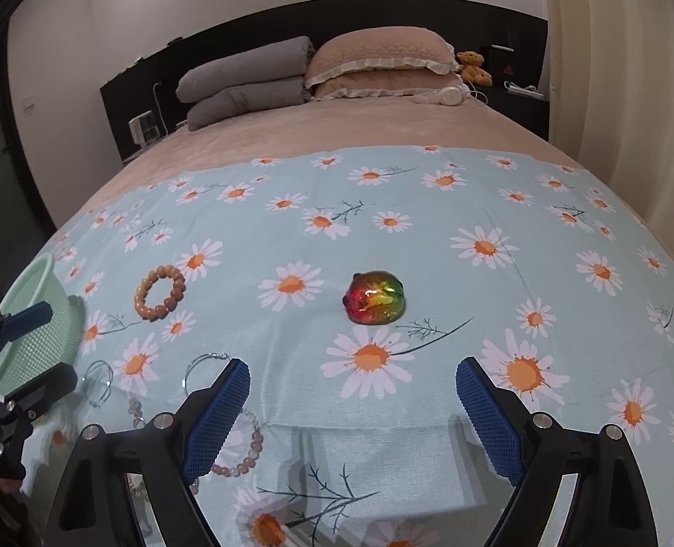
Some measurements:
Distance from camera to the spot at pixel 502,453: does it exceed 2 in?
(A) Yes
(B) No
A
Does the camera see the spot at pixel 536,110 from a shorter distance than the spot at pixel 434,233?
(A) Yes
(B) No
B
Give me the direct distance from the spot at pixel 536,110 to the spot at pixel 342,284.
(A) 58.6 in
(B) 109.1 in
A
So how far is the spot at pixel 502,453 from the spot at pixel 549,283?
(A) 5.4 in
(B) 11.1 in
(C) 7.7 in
C
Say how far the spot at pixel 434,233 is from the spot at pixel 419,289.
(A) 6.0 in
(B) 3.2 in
B
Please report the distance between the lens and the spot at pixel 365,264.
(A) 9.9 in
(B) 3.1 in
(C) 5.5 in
A
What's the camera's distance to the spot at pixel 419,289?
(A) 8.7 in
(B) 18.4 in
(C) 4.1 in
A
